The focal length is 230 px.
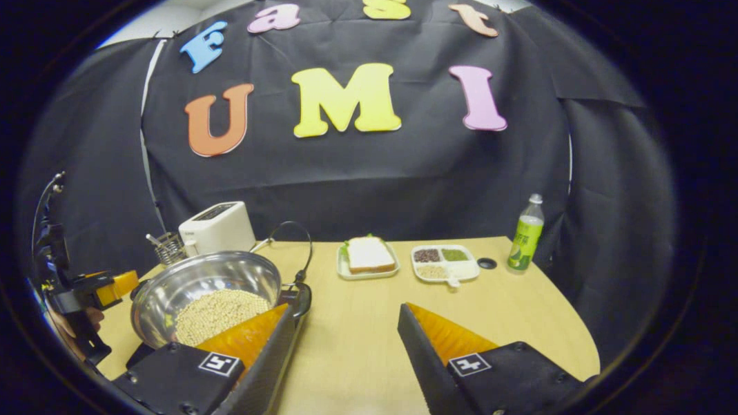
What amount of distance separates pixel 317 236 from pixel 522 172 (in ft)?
2.73

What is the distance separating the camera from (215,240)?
0.43m

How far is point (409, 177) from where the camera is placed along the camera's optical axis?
727 mm

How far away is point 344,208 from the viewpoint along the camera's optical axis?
29.69 inches

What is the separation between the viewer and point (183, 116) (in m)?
0.57

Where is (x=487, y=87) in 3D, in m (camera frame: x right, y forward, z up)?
(0.445, 0.612, 0.501)

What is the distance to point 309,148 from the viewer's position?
700 millimetres

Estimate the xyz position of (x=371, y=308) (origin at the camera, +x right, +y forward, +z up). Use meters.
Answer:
(0.008, 0.386, -0.217)

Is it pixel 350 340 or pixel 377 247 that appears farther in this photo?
pixel 377 247

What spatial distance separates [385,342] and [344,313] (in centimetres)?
10.7

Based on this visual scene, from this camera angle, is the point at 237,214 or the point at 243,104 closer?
the point at 237,214

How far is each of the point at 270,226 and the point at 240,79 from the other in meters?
0.66

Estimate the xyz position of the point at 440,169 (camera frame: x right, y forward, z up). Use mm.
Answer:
(242, 718, 147)

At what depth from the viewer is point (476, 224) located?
2.544ft

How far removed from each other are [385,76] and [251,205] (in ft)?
2.32

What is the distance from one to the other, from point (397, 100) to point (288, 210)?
576 mm

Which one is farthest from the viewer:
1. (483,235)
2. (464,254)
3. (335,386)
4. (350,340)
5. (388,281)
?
(483,235)

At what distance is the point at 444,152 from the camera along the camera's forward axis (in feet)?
2.30

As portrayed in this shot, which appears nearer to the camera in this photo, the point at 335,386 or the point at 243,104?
the point at 335,386

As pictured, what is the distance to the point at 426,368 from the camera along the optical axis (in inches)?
2.87

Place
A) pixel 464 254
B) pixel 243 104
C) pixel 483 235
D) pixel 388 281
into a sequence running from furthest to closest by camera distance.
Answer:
pixel 483 235 → pixel 243 104 → pixel 464 254 → pixel 388 281

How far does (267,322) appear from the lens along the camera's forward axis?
0.342 ft

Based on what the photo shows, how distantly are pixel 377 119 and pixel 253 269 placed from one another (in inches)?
24.39
